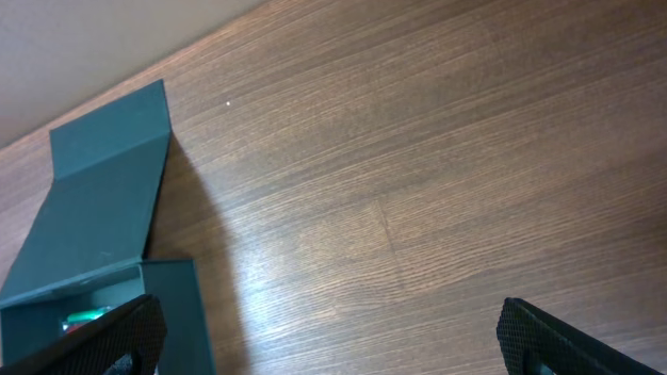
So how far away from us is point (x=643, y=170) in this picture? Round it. 12 in
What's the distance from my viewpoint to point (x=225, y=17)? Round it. 17 in
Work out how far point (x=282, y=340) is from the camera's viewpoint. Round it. 14 in
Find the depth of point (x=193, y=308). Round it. 15 in
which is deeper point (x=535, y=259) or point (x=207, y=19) point (x=207, y=19)
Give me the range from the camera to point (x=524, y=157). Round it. 13 in
